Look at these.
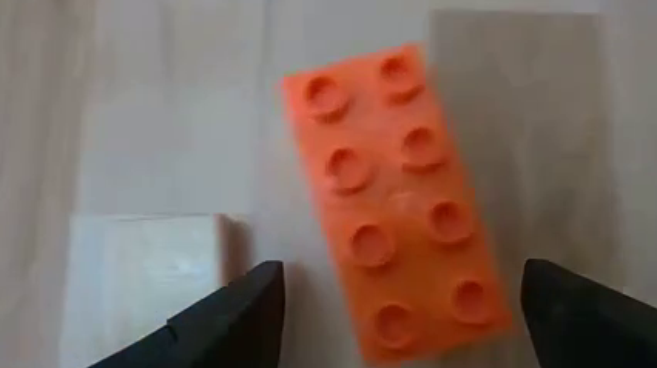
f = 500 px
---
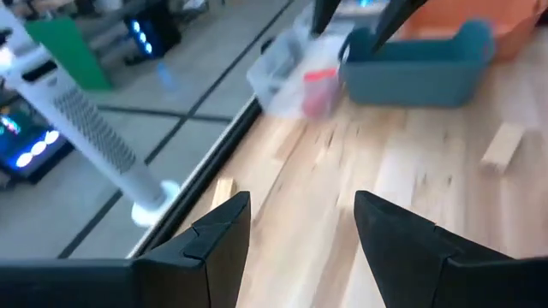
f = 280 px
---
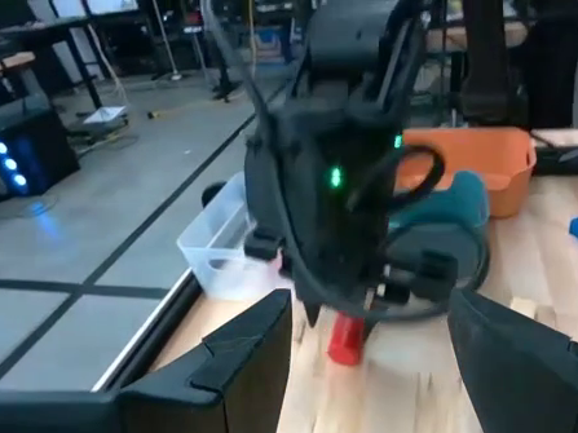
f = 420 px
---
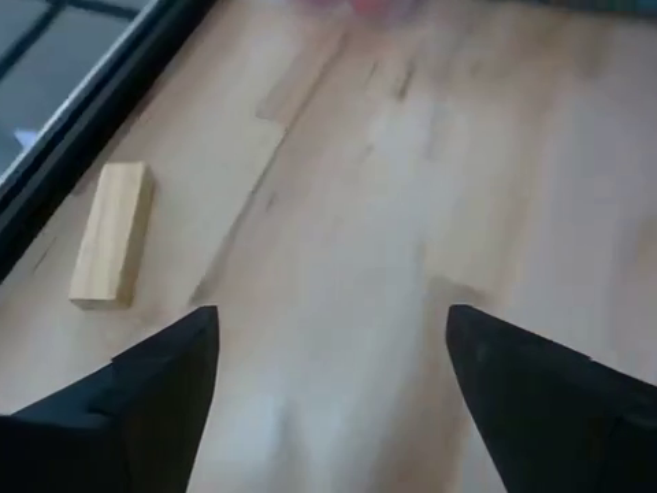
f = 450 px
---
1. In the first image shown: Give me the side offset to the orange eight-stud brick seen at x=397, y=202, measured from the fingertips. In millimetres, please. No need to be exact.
2 left
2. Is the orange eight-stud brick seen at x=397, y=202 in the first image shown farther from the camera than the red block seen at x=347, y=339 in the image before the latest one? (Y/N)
N
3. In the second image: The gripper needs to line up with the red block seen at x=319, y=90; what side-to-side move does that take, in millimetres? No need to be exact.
55 right
